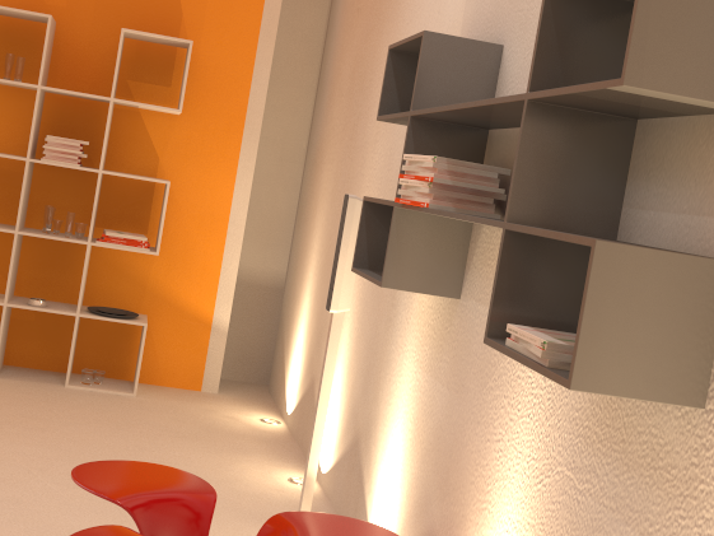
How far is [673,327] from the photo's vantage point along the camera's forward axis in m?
2.00

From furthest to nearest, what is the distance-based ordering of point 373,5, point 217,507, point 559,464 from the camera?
point 373,5 > point 217,507 > point 559,464

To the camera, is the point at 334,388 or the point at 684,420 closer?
the point at 684,420

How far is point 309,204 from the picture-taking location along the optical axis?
6.62 m

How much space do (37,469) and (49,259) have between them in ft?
7.04

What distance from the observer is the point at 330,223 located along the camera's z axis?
588 cm

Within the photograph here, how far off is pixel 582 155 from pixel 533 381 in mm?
645

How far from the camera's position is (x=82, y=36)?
6.39 m

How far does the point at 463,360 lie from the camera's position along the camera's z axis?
3378 millimetres

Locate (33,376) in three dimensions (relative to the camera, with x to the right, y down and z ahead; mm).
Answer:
(-1830, 613, 6329)

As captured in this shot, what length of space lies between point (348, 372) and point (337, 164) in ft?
4.62

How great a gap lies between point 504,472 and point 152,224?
13.3 feet

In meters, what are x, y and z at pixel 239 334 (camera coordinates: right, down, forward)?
(-0.75, 0.42, 7.25)

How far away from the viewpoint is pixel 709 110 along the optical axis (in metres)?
2.09

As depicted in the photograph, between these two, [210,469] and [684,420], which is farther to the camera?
[210,469]

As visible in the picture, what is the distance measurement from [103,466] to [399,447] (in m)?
1.15

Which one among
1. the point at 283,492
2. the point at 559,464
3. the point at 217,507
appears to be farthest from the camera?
the point at 283,492

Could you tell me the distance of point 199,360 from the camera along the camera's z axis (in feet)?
22.0

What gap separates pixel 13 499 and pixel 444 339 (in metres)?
1.76

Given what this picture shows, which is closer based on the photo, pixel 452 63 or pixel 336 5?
pixel 452 63

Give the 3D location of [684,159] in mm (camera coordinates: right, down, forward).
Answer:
(636, -212, 2230)

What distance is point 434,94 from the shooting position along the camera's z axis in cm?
342

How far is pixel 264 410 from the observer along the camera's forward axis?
256 inches
